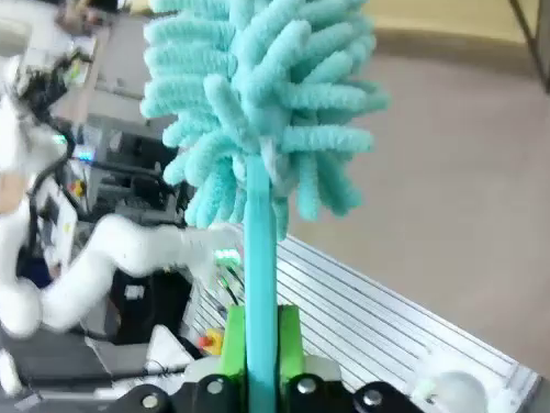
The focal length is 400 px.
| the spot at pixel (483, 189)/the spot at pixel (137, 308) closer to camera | the spot at pixel (483, 189) |
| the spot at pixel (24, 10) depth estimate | 4.9 meters |
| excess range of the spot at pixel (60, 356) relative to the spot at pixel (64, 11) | 1.9 meters |
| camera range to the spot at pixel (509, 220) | 0.5 meters |
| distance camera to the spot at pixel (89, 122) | 2.5 meters |
